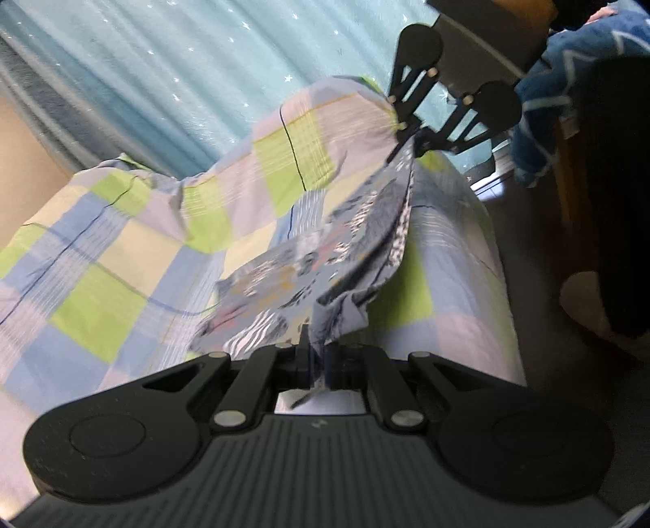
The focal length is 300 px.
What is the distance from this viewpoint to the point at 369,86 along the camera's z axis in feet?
1.719

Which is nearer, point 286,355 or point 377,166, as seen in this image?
point 286,355

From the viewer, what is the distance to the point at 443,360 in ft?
0.297

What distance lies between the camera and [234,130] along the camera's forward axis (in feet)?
2.372

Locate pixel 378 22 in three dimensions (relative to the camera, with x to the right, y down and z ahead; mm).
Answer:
(142, -575, 557)

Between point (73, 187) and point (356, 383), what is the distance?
2.570 feet

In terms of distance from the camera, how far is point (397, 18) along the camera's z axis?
1.817 feet

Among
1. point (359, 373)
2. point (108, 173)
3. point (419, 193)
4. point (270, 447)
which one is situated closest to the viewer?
point (270, 447)

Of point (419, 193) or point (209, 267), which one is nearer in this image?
point (419, 193)

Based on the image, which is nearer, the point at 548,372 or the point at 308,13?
the point at 548,372

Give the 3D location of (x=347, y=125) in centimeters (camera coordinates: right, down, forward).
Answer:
(5.0, -25.0, 52.0)

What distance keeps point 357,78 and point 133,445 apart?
647 millimetres

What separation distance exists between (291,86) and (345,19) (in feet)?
0.734

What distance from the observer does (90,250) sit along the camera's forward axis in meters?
0.492

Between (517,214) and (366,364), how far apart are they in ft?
2.634

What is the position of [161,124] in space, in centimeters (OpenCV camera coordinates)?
(-46.3, -39.8, 73.7)

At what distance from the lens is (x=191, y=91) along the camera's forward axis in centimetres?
64.8

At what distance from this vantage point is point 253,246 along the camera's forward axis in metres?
0.578

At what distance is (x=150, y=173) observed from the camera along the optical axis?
0.702 metres

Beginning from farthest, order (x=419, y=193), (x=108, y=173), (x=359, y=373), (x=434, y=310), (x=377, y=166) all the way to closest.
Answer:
(x=108, y=173) → (x=377, y=166) → (x=419, y=193) → (x=434, y=310) → (x=359, y=373)

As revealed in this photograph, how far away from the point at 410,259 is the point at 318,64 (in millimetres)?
570

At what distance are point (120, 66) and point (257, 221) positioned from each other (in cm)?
62.9

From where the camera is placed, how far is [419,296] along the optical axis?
0.881 feet
